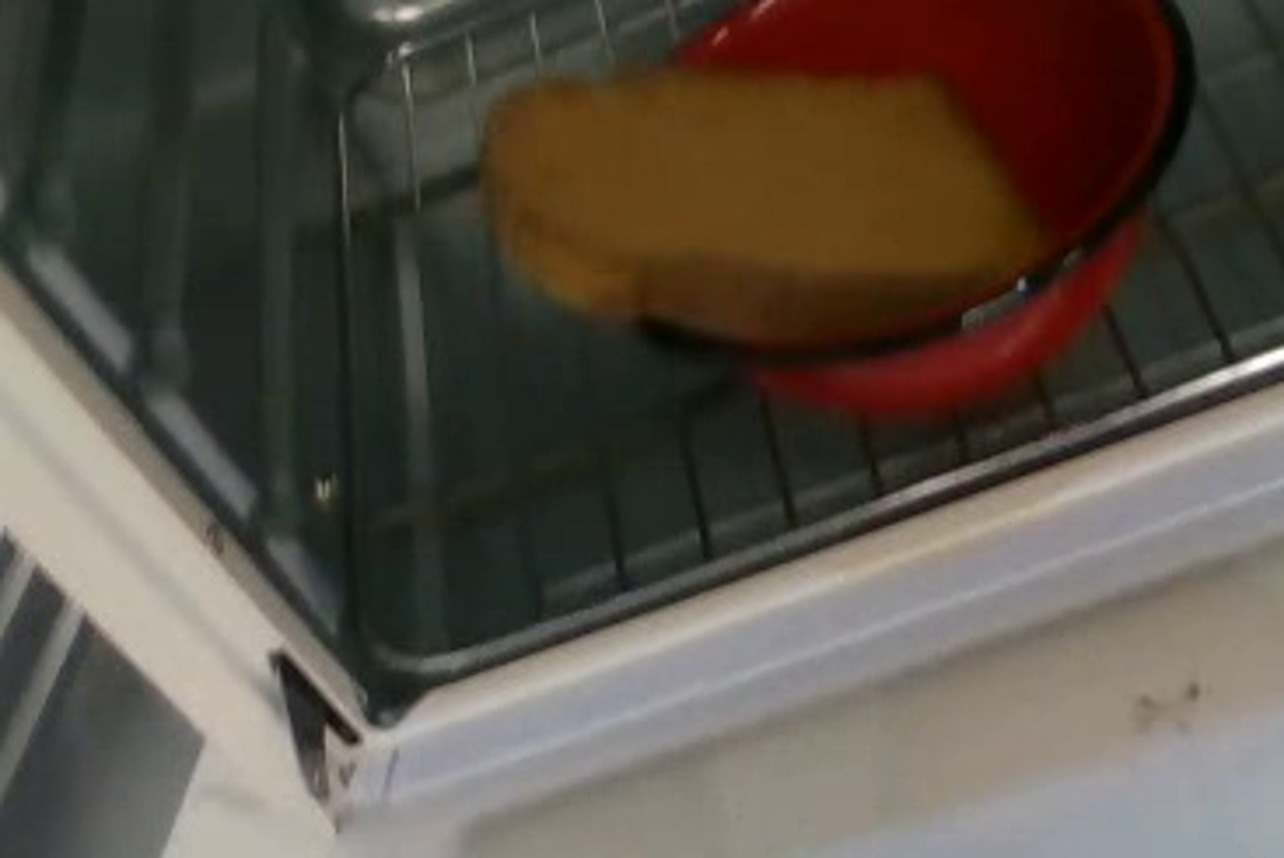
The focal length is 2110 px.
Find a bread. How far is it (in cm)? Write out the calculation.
Location: (760, 208)
Endpoints: (489, 201), (1035, 220)
Size in the image = sqrt((1035 - 489)^2 + (220 - 201)^2) = 546 px
Physical size: about 13.3 cm
Depth = focal length * physical size / size in the image = 2110 * 13.3 / 546 = 51.4 cm
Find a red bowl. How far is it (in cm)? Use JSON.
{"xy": [1061, 50], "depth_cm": 55.1}
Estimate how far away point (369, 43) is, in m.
0.737
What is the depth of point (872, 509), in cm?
53.1
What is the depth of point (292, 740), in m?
0.521
